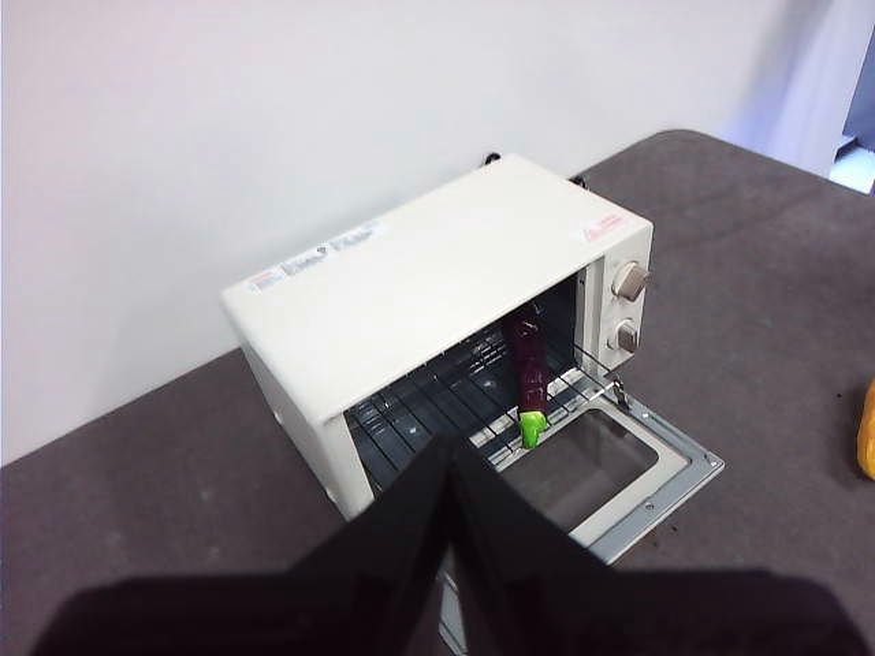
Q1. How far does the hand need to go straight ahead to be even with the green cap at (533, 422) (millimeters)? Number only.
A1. 388

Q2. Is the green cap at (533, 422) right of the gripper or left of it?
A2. right

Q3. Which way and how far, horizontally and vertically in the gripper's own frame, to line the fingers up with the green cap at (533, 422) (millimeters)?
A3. right 76 and down 204

